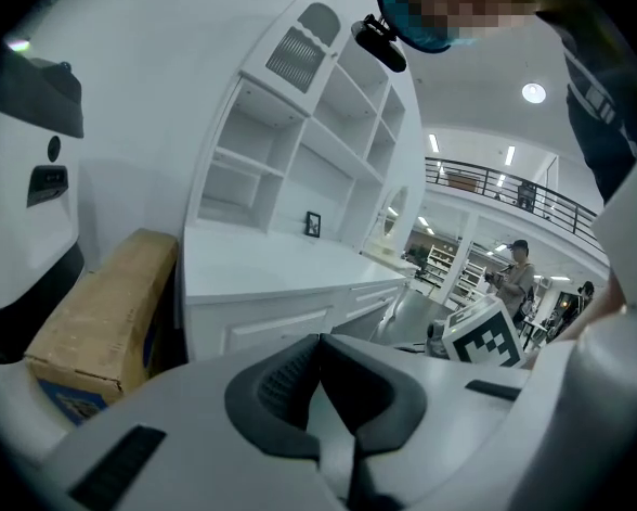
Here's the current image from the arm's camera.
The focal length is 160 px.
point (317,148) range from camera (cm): 79.8
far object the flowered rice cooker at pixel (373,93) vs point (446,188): not in view
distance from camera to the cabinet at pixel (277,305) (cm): 30.0
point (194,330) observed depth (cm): 20.4
